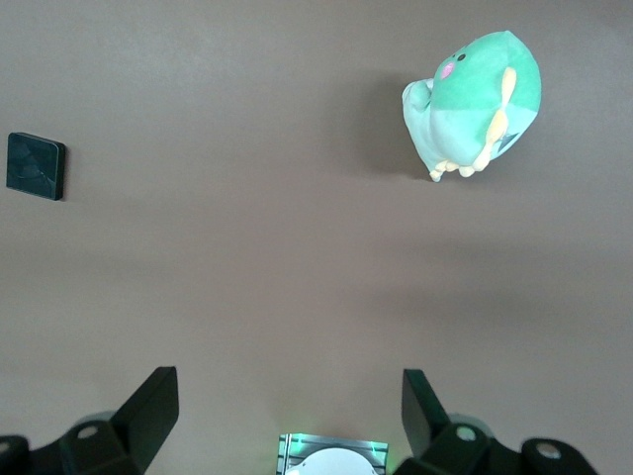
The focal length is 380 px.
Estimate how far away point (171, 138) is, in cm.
54.7
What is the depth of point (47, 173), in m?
0.552
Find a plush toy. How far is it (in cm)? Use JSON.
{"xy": [467, 114], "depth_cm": 36.9}
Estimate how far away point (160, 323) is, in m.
0.623
